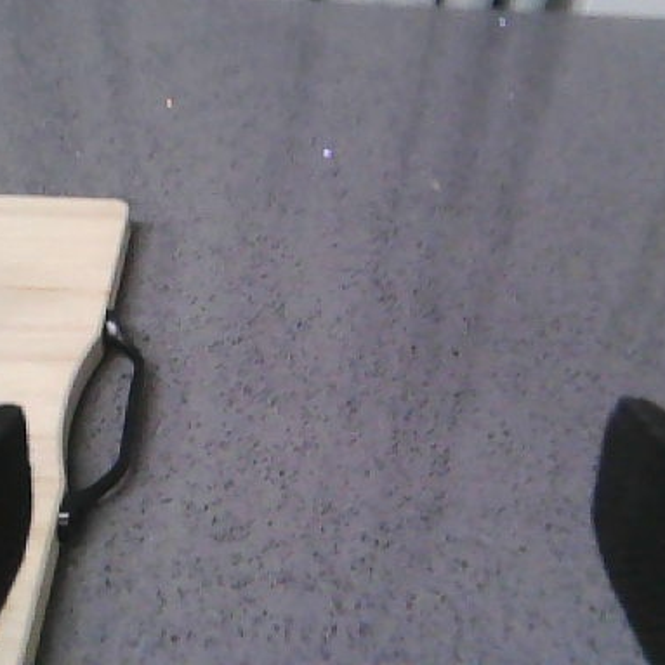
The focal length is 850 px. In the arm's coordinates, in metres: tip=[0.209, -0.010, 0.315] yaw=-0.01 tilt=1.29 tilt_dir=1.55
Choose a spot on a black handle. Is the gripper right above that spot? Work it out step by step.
Black handle: pixel (77, 500)
Where the gripper would land: below the picture
Offset right in the picture ≈ -0.088 m
Offset up in the picture ≈ 0.120 m
Picture right, in the arm's axes = (cos(yaw), sin(yaw)) = (cos(-0.01), sin(-0.01)) = (1.000, -0.010)
Picture up, in the arm's axes = (-sin(yaw), cos(yaw)) = (0.010, 1.000)
Move = offset right × picture right + offset up × picture up = -0.088 × (1.000, -0.010) + 0.120 × (0.010, 1.000) = (-0.087, 0.121) m
Target = tip + move = (0.209, -0.010) + (-0.087, 0.121) = (0.122, 0.111) m
Length of the move = √((-0.087)² + 0.121²) = 0.149 m
Lined up (within 0.02 m)? 0.149 ≥ 0.02, so no
